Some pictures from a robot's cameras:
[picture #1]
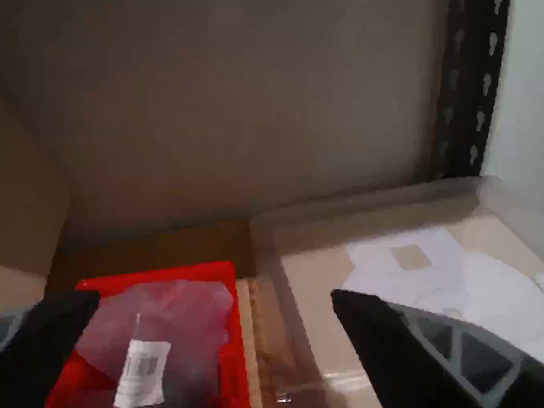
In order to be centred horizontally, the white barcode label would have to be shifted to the right.
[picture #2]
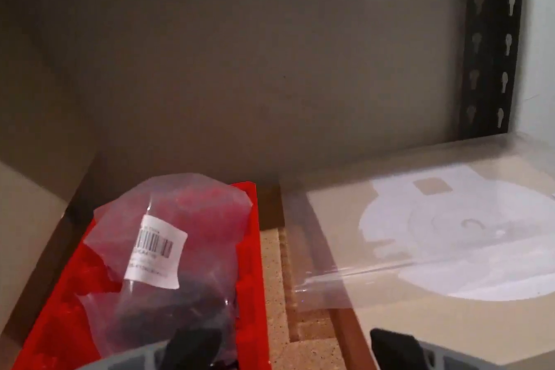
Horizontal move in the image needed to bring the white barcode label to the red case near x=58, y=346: left.
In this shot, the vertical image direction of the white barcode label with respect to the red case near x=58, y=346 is up.
